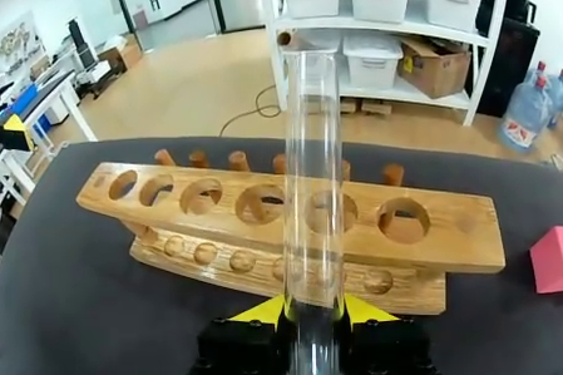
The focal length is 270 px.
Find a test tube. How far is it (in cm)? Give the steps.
Position in the image: (315, 202)
Opposite edges: (285, 275), (342, 275)
Size in pixels = 342 - 285 = 57 px
Actual size ≈ 2.0 cm
Distance from the camera = focal length × actual size / size in pixels = 270 × 2.0 / 57 = 9.5 cm
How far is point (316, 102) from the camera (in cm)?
9.8
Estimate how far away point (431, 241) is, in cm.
9.5
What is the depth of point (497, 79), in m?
1.247
